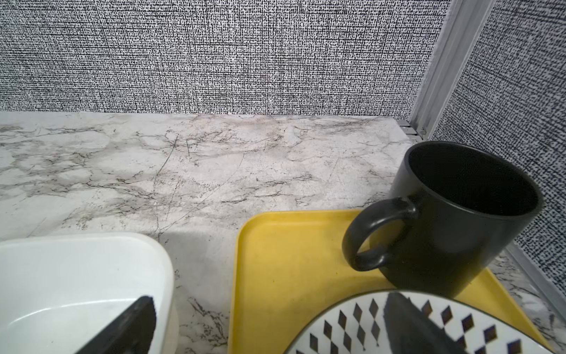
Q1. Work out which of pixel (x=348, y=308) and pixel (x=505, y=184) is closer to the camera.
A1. pixel (x=348, y=308)

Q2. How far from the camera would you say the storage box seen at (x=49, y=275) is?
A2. 17.4 centimeters

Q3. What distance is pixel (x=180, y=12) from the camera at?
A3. 37.4 centimeters

